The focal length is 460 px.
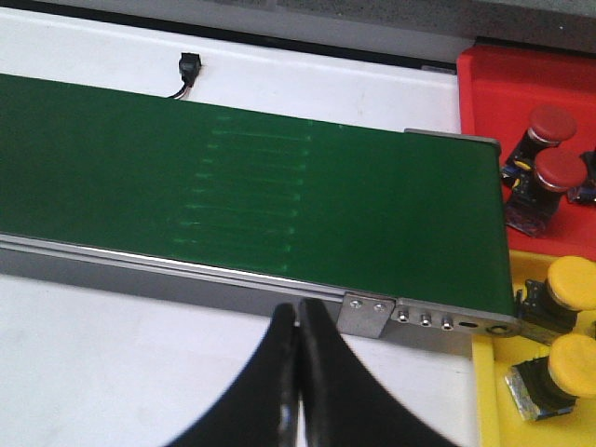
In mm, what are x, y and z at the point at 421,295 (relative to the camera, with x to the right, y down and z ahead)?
(81, 54, 297)

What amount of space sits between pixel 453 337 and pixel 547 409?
75 mm

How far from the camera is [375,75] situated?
20.50 inches

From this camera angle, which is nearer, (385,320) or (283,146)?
(385,320)

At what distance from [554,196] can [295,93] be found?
27.1 cm

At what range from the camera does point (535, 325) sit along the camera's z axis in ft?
1.093

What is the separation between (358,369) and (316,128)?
0.310m

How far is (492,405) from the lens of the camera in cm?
30.2

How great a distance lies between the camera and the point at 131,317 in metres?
0.355

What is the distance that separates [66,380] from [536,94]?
52.5cm

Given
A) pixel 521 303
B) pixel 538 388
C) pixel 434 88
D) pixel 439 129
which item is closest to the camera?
pixel 538 388

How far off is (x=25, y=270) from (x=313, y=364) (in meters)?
0.341

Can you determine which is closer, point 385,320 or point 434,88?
point 385,320

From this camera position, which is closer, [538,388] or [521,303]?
[538,388]

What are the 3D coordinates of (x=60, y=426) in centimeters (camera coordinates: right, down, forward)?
(-15.8, 14.4, 31.1)

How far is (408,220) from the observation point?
1.081ft

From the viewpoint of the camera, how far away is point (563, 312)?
310 mm

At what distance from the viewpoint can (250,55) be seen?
0.532m

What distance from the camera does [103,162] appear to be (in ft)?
1.140

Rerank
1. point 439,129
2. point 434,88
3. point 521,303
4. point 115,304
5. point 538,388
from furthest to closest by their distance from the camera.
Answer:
point 434,88 → point 439,129 → point 115,304 → point 521,303 → point 538,388

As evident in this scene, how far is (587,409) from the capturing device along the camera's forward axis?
325 millimetres

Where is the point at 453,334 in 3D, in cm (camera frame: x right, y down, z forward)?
(12.2, 9.3, 35.4)

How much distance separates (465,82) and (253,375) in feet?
1.521
